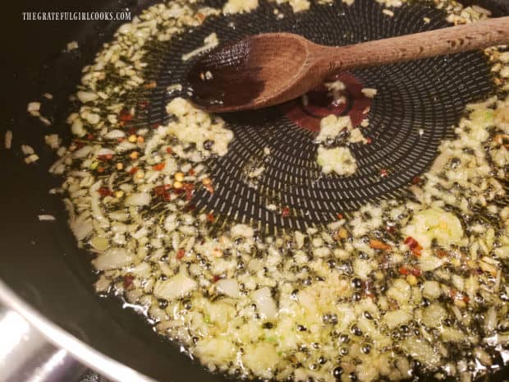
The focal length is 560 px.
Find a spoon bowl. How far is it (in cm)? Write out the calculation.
Pixel: (249, 71)
Edges: (192, 92), (309, 50)
Size in pixels = √((309 - 192)² + (92 - 50)²) = 124 px
Real size ≈ 7.2 cm
Depth = focal length × real size / size in pixels = 560 × 7.2 / 124 = 32.5 cm
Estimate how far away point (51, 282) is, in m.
0.28
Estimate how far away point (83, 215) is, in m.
0.30
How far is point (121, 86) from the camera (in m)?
0.34
